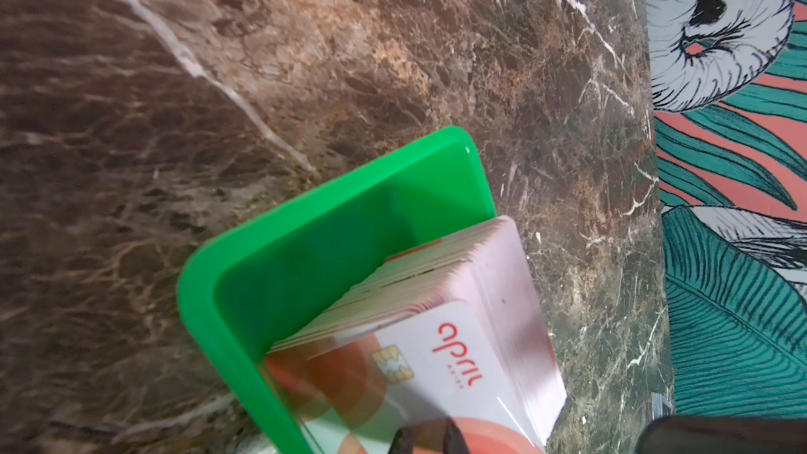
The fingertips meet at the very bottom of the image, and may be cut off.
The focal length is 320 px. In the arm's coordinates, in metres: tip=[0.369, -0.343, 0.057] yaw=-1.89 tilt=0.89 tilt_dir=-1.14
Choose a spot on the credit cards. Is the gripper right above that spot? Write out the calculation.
Credit cards: at (422, 377)
Spot straight below the gripper: (424, 443)
Error right in the image ≈ -0.012 m
Error up in the image ≈ 0.022 m
Image right, in the arm's axes = (cos(yaw), sin(yaw)) = (cos(-1.89), sin(-1.89)) = (-0.314, -0.949)
Image up, in the arm's axes = (-sin(yaw), cos(yaw)) = (0.949, -0.314)
Move = error right · image right + error up · image up = -0.012 · (-0.314, -0.949) + 0.022 · (0.949, -0.314) = (0.025, 0.004) m
Goal = tip + move = (0.369, -0.343) + (0.025, 0.004) = (0.394, -0.339) m
Distance to move = √(0.025² + 0.004²) = 0.025 m
Lined up (within 0.02 m)? 0.025 ≥ 0.02, so no
